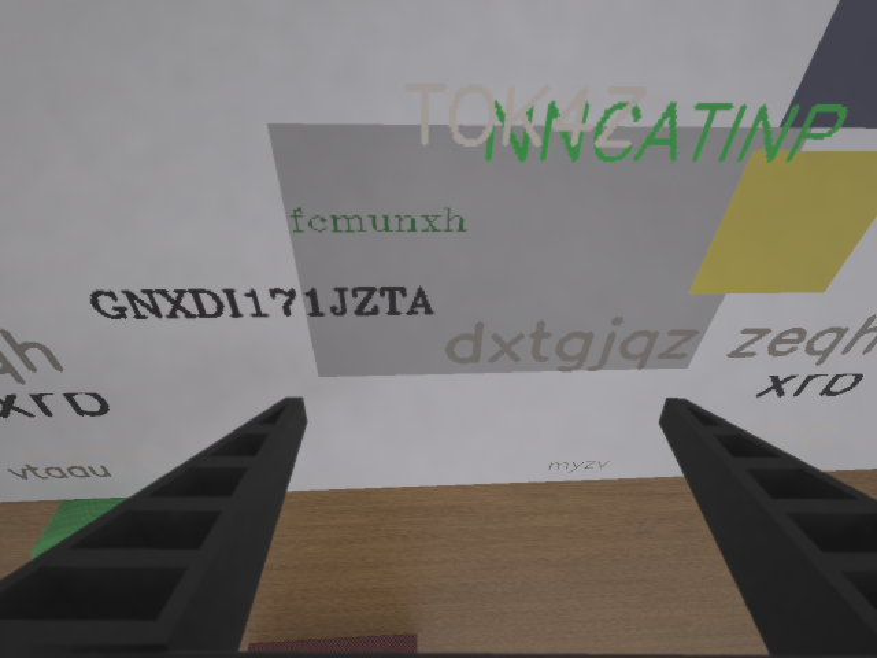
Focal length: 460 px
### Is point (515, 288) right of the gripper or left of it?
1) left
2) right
2

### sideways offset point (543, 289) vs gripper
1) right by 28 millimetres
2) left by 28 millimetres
1

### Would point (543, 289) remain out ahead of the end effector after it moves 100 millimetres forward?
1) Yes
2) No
2

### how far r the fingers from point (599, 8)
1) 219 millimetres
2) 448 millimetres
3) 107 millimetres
3

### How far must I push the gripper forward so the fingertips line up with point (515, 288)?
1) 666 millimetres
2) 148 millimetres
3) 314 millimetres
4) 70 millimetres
4

